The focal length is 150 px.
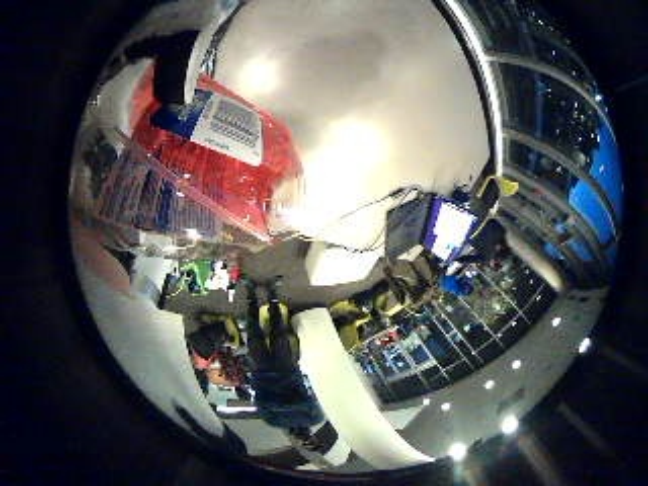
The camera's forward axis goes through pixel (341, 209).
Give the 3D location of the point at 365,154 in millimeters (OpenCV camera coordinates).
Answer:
(57, -130, 418)

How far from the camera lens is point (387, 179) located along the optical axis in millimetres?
495

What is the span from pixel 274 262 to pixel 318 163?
4.394ft

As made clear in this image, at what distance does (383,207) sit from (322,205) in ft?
0.765

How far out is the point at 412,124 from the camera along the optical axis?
0.430m

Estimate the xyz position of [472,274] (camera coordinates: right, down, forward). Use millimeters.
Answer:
(2789, 1602, 2482)

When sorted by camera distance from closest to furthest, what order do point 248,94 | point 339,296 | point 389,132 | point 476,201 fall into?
point 248,94 < point 389,132 < point 476,201 < point 339,296

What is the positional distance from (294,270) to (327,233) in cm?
127.6

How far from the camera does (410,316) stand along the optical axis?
385.0 cm

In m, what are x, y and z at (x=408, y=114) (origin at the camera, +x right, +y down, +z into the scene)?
(0.192, -0.265, 0.408)

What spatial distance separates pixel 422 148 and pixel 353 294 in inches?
99.86

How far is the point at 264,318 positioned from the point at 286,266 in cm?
78.1

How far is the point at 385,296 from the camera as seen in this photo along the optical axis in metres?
2.513

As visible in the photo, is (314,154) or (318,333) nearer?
(314,154)

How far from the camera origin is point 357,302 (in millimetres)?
2340

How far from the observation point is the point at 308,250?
1.438 meters

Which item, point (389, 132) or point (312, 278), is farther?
point (312, 278)

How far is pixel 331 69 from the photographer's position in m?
0.274

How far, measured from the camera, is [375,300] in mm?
2417

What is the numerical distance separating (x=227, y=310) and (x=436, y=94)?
2.815m

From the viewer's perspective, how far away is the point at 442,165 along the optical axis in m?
0.592

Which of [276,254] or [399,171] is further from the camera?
[276,254]

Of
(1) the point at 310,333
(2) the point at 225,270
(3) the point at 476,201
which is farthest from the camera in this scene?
(1) the point at 310,333
